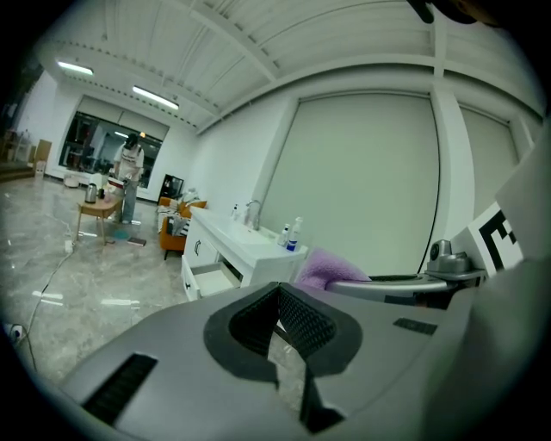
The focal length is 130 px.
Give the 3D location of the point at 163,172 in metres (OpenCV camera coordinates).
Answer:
(-3.538, -1.426, 3.107)

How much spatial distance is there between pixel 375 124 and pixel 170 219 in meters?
2.322

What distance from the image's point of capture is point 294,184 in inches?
50.60

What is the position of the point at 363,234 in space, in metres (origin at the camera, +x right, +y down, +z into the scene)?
(0.629, 0.116, 0.856)

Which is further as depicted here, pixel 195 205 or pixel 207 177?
pixel 207 177

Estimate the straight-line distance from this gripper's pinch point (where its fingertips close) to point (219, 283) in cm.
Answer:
72.3

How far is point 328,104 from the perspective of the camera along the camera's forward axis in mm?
1169

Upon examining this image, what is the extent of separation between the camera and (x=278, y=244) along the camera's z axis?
0.943 meters

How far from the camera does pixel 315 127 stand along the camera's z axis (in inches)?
48.45

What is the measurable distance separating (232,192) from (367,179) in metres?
1.470

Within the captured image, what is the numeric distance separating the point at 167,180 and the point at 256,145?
3487 mm

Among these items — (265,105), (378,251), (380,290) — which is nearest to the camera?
(380,290)

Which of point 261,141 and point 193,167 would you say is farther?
point 193,167

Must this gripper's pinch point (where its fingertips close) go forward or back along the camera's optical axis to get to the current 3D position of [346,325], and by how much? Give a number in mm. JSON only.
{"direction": "back", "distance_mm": 62}

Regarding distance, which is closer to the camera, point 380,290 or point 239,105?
point 380,290

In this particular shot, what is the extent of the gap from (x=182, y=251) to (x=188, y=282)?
1448 mm

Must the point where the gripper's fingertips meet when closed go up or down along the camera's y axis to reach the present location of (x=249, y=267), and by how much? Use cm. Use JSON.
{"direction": "down", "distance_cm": 17.3}

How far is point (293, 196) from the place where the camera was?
4.152 feet

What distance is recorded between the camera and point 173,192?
3.304 metres

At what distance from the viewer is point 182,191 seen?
11.349 feet

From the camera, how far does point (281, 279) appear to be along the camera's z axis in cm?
82.4

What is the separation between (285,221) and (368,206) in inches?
29.40

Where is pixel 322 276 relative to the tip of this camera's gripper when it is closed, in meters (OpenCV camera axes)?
(0.034, 0.001, 0.004)

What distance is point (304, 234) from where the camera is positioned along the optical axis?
1.137 meters

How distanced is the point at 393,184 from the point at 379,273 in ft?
2.156

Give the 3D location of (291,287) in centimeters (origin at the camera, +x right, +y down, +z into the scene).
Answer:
(1.1, 5.6, 9.9)

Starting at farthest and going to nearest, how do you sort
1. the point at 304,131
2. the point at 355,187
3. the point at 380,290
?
the point at 304,131 → the point at 355,187 → the point at 380,290
